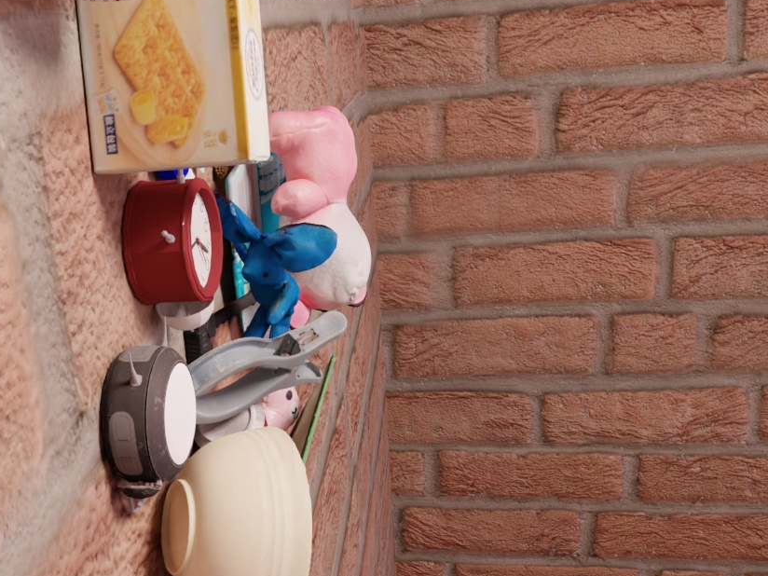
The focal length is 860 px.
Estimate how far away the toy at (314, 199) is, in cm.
84.8
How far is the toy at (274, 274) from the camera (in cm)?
72.1
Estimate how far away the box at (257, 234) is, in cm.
90.4
